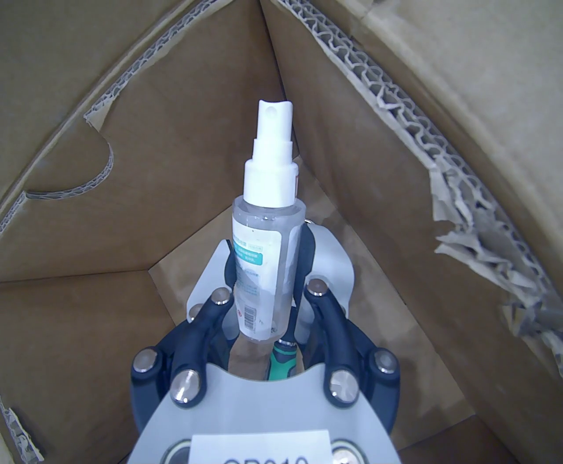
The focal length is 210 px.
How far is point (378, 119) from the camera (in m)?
0.066
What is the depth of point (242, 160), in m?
0.169
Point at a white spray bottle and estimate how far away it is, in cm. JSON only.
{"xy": [268, 216], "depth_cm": 9.3}
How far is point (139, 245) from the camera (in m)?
0.193
